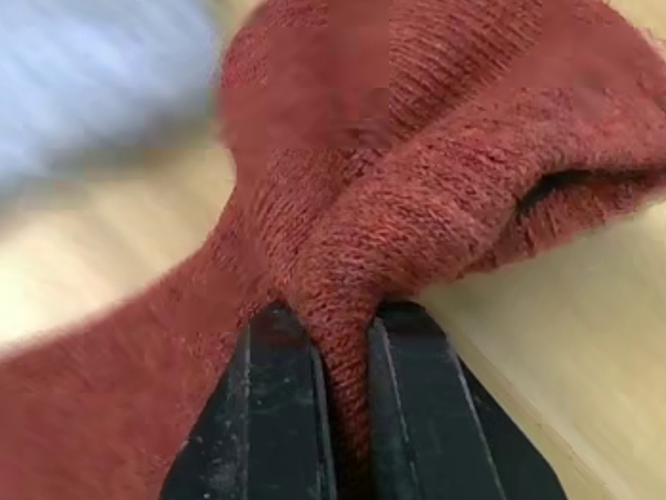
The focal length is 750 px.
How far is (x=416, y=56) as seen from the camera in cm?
10.6

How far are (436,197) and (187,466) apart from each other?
41mm

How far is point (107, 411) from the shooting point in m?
0.10

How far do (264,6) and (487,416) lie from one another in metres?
0.08

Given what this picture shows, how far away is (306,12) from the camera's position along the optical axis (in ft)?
0.37

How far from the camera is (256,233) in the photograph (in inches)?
4.04

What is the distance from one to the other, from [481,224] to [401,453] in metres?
0.03

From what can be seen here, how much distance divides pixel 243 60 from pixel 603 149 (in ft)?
0.18

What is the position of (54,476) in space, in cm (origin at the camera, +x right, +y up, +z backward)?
(-3.8, -3.1, -9.9)

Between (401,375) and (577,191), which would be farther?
(577,191)

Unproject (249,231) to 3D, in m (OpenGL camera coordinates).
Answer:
(-0.012, 0.003, -0.105)

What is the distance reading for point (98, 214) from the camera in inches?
5.37

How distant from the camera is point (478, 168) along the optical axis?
8.9 cm

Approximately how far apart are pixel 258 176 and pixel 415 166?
26 mm

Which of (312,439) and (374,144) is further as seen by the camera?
(374,144)

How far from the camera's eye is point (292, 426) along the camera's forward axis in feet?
0.23

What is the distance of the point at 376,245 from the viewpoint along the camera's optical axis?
86 millimetres

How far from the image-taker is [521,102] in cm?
9.8

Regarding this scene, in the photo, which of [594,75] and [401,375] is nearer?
[401,375]

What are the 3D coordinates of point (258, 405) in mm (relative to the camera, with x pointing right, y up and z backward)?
(-7, -15, -72)
